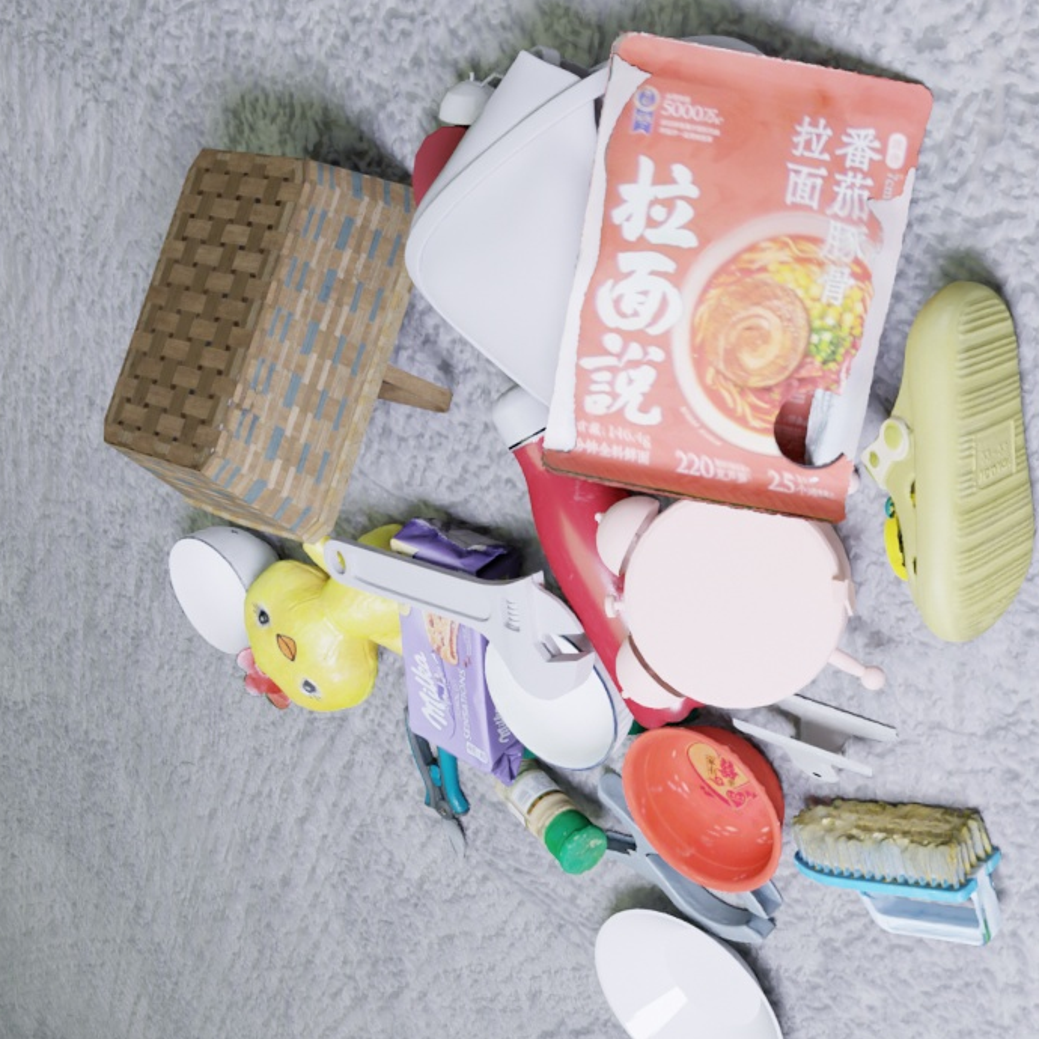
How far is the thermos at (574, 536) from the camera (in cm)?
90.1
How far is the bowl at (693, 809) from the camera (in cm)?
95.4
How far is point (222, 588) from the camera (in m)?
1.18
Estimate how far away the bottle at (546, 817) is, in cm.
106.2
